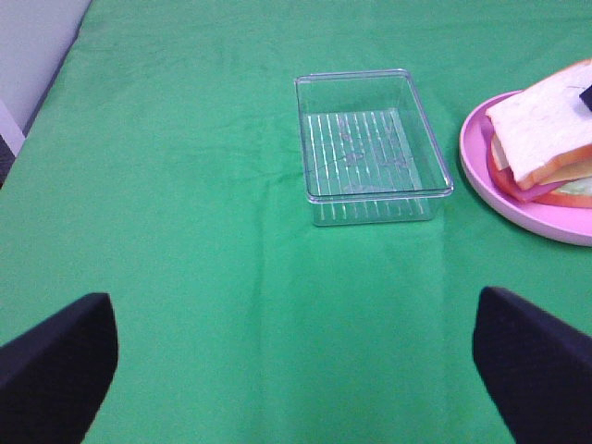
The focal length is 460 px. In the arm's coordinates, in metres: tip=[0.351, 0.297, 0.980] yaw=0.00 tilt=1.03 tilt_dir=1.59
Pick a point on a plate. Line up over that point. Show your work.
Plate: pixel (564, 224)
Going straight down, the gripper lands: below the picture
Offset right in the picture ~ 0.258 m
Offset up in the picture ~ 0.205 m
Picture right, in the arm's axes = (cos(yaw), sin(yaw)) = (cos(0.00), sin(0.00)) = (1.000, 0.000)
Picture up, in the arm's axes = (-sin(yaw), cos(yaw)) = (0.000, 1.000)
Move = offset right * picture right + offset up * picture up = 0.258 * (1.000, 0.000) + 0.205 * (0.000, 1.000) = (0.258, 0.205) m
New position = tip + move = (0.351, 0.297) + (0.258, 0.205) = (0.609, 0.502) m
Distance to move = sqrt(0.258**2 + 0.205**2) = 0.330 m
Lined up before moving (within 0.02 m)? 0.330 >= 0.02, so no
